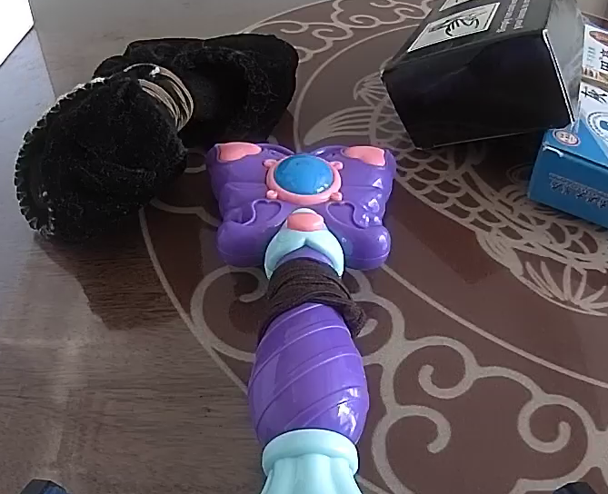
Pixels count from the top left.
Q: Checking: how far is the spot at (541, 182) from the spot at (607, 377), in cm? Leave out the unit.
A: 6.6
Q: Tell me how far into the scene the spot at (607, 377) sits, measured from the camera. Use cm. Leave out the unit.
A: 13.0
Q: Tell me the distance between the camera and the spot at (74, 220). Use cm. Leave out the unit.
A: 14.1
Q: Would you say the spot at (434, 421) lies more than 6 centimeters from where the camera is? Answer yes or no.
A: yes
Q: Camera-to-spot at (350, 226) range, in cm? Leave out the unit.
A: 14.0
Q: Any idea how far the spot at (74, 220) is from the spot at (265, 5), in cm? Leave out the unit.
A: 20.1
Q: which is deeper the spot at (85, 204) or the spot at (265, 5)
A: spot at (265, 5)
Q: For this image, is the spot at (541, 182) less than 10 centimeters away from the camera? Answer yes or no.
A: no
